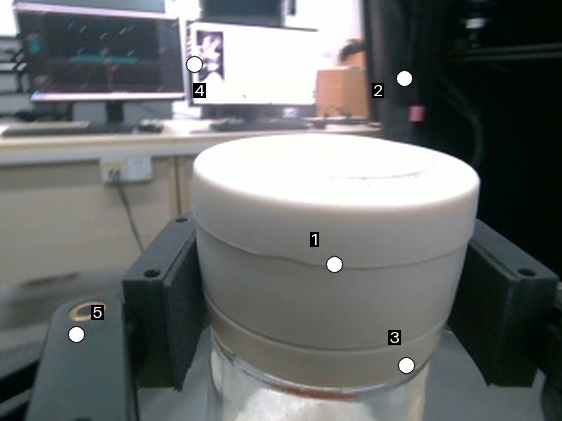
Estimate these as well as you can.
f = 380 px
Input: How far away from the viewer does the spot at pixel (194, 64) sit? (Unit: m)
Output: 1.67
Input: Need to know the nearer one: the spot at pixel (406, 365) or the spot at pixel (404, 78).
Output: spot at pixel (406, 365)
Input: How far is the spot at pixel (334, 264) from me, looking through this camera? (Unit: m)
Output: 0.06
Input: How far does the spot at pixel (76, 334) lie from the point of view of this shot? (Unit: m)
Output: 0.06
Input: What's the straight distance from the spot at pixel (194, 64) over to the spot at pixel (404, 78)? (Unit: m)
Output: 0.90
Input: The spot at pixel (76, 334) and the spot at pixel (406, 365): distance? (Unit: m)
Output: 0.06
